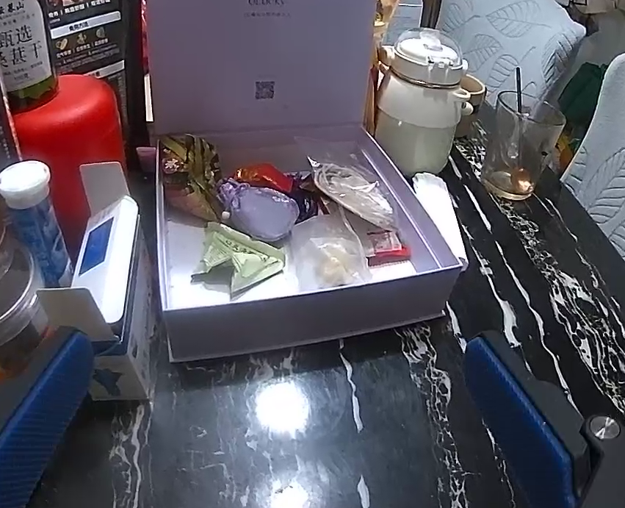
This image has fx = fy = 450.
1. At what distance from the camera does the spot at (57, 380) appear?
The depth is 9 cm.
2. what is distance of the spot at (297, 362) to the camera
32 cm, roughly.
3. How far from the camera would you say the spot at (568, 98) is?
Depth: 185 cm.
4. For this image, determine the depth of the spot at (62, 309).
Around 21 cm.
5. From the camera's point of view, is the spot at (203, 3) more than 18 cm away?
yes
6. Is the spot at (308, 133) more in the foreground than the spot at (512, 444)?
no
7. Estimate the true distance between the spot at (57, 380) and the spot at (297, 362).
Straight line: 24 cm.
